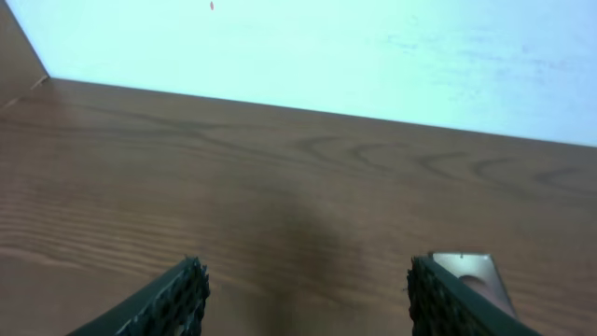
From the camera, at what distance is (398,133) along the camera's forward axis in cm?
54.4

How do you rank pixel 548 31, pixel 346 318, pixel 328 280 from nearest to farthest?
pixel 346 318, pixel 328 280, pixel 548 31

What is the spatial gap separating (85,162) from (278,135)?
296 mm

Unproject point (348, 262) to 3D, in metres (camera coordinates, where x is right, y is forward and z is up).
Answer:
(0.057, 0.366, -0.114)

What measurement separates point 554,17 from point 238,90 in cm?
49.9

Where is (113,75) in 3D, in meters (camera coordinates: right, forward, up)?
(-0.359, 0.575, 0.179)

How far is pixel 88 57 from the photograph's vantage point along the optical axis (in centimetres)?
55.4

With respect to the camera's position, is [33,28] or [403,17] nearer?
[403,17]

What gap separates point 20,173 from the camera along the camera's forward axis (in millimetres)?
426

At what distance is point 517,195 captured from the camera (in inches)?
18.16

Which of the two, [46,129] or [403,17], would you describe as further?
[46,129]

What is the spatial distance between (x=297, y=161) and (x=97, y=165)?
29.7 cm

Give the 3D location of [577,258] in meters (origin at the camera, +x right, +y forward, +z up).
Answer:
(0.362, 0.393, -0.117)

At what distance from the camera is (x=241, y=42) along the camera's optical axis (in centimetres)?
50.1

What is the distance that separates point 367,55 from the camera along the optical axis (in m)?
0.491

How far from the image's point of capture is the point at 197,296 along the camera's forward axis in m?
0.094

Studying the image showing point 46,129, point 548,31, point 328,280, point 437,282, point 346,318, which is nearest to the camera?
point 437,282

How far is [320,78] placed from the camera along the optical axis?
530 mm

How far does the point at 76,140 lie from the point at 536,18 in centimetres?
71.6

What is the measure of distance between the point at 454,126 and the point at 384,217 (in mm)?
270

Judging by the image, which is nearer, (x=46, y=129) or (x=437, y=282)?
(x=437, y=282)

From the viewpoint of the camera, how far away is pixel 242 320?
12.35 inches

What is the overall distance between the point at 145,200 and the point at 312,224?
8.93 inches
